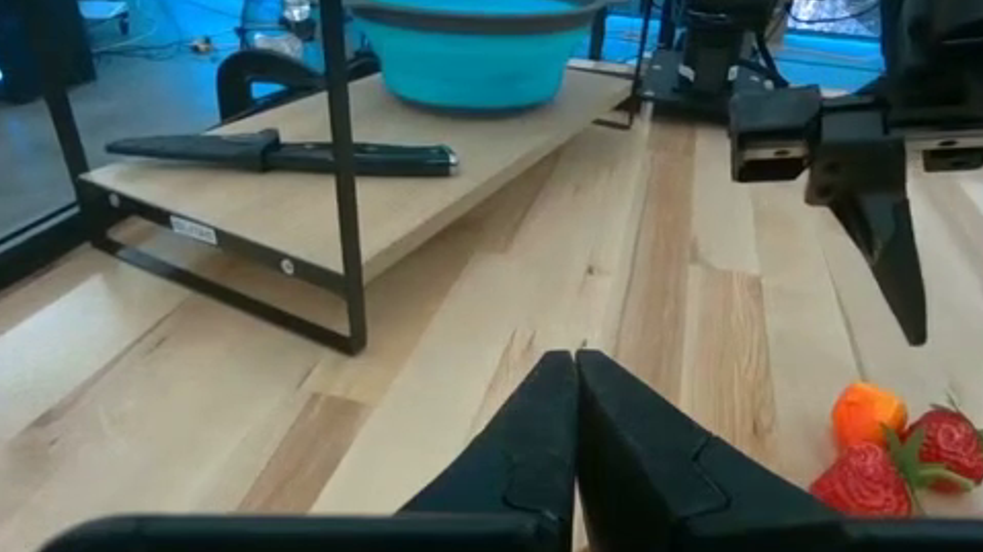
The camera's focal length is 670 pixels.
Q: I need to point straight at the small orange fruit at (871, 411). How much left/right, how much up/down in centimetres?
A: Right 13.5 cm, then down 9.7 cm.
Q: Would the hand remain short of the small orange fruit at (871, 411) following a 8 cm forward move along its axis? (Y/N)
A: Y.
